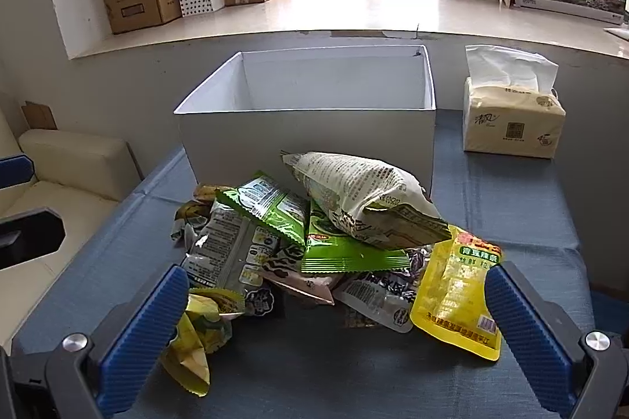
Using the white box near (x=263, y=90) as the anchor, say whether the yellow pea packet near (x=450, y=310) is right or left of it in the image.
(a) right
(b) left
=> a
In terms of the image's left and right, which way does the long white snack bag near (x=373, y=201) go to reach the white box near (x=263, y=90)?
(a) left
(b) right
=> a
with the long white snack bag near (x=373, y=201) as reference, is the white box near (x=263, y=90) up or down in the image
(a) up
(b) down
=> a
